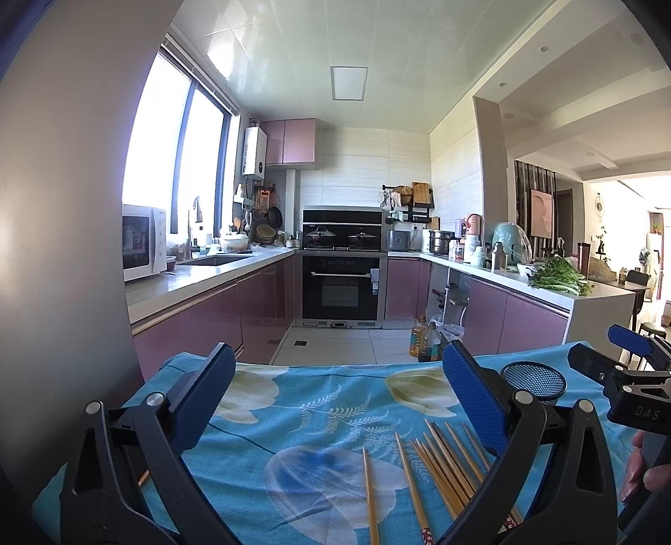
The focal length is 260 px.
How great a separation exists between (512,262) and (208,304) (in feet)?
6.080

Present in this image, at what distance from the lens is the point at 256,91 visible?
1885mm

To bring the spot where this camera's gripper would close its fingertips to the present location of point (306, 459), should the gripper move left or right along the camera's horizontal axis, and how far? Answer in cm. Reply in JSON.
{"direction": "left", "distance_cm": 3.4}

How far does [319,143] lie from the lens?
288.0cm

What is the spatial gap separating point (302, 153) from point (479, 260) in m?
2.142

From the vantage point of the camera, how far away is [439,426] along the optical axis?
0.278 metres

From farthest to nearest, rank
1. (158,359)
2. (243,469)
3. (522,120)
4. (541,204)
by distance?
(541,204)
(522,120)
(158,359)
(243,469)

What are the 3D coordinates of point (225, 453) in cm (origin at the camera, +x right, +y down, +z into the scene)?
(-12.7, 20.6, 21.6)

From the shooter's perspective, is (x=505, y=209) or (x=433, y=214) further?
(x=433, y=214)

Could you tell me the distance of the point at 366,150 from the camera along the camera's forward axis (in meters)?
2.888

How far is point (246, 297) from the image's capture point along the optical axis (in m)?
1.277

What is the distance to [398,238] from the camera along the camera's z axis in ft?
8.503

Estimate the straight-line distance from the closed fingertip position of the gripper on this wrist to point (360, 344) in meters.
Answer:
2.200

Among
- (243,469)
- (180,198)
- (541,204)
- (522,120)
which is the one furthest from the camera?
(541,204)

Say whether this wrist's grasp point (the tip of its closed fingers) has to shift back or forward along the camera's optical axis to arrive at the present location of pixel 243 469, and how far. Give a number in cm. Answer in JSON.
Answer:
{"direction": "forward", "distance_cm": 6.8}

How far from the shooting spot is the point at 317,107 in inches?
91.07

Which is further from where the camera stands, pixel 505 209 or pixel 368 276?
pixel 368 276

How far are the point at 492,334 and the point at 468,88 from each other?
1.992 metres

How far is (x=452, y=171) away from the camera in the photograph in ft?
7.515

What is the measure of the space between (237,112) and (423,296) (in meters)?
2.663

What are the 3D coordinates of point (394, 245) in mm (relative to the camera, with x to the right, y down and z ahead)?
(572, -265, 2604)

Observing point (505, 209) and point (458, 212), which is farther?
point (458, 212)

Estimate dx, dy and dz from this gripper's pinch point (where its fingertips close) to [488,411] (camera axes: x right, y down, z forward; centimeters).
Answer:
(5.1, 1.2, -6.4)

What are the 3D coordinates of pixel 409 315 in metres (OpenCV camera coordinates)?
(0.734, 0.465, 2.582)

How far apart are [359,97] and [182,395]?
264.6 centimetres

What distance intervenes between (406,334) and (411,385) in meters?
2.201

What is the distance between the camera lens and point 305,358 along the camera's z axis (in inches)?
76.65
